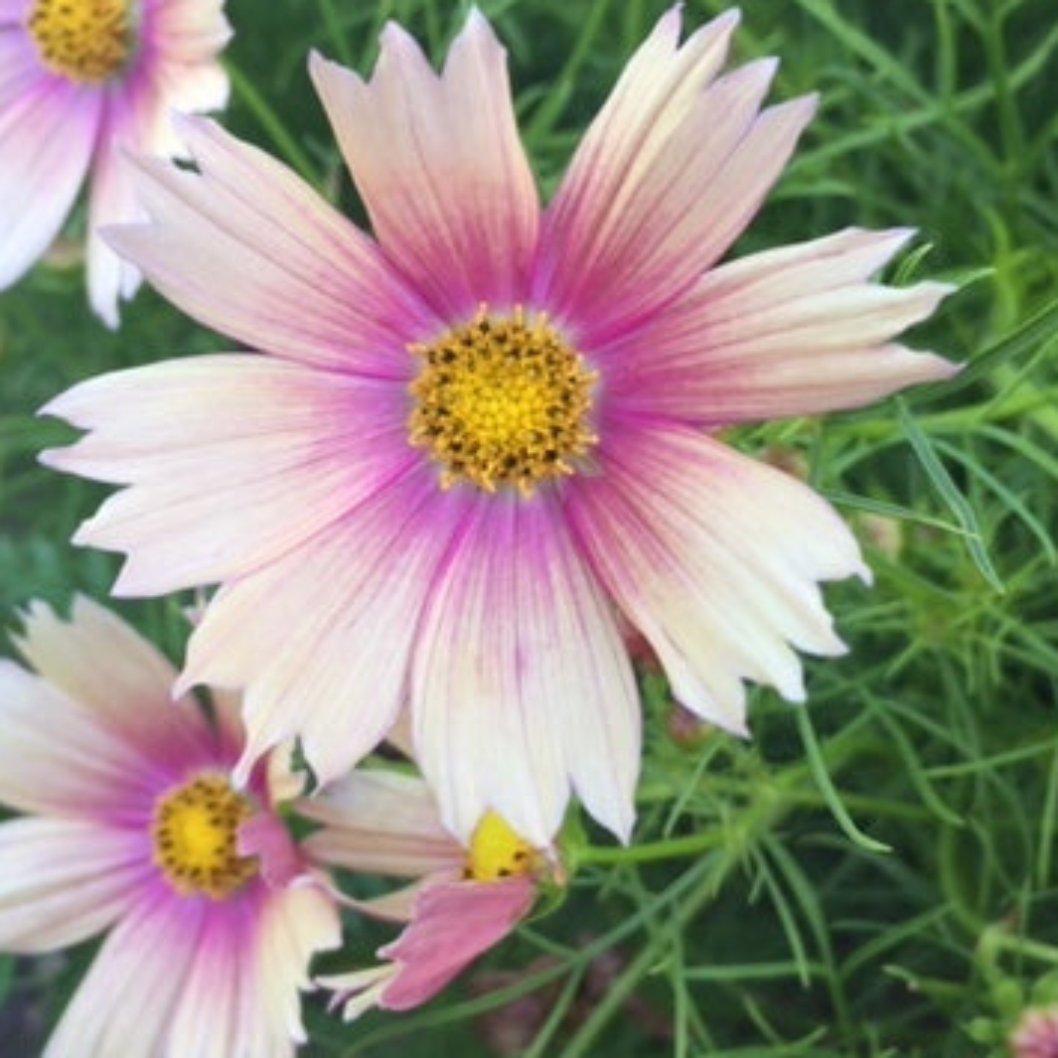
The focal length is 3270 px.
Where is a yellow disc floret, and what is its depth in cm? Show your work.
Location: (502, 403)
Edges: (409, 388), (588, 415)
Size in the image = √((588 - 409)² + (415 - 388)²) = 181 px
Real size ≈ 1.6 cm
Depth = focal length · real size / size in the image = 3270 · 1.6 / 181 = 28.9 cm
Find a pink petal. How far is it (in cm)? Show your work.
Location: (227, 463)
Edges: (49, 463), (406, 442)
Size in the image = √((406 - 49)² + (463 - 442)²) = 358 px
Real size ≈ 2.9 cm
Depth = focal length · real size / size in the image = 3270 · 2.9 / 358 = 26.5 cm
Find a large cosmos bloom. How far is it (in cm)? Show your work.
Location: (496, 424)
Edges: (120, 585), (907, 236)
Size in the image = √((907 - 120)² + (585 - 236)²) = 861 px
Real size ≈ 7.0 cm
Depth = focal length · real size / size in the image = 3270 · 7.0 / 861 = 26.6 cm
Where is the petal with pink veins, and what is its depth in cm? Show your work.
Location: (523, 678)
Edges: (505, 493), (540, 844)
Size in the image = √((540 - 505)² + (844 - 493)²) = 353 px
Real size ≈ 2.8 cm
Depth = focal length · real size / size in the image = 3270 · 2.8 / 353 = 25.9 cm
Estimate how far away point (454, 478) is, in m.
0.283
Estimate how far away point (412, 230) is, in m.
0.268
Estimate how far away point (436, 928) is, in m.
0.258
